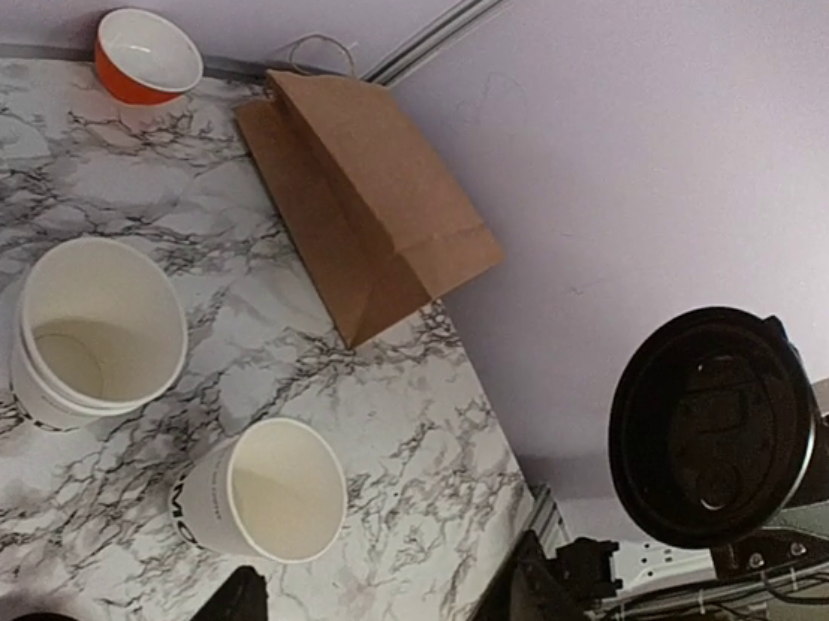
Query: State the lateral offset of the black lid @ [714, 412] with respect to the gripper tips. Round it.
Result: Right by 13 centimetres
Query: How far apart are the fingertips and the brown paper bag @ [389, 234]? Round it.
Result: Approx. 41 centimetres
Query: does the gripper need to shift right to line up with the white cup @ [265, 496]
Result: No
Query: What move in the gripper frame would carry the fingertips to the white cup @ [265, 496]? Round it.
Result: Left by 8 centimetres, down by 15 centimetres, forward by 19 centimetres
